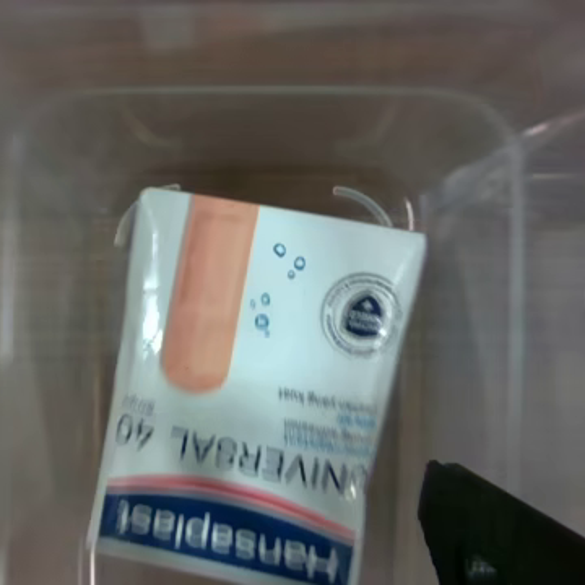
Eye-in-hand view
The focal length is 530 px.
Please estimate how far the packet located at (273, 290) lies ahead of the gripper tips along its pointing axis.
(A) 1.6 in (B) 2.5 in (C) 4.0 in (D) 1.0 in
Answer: (B)
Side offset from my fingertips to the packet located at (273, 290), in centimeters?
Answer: 1.6 cm right.
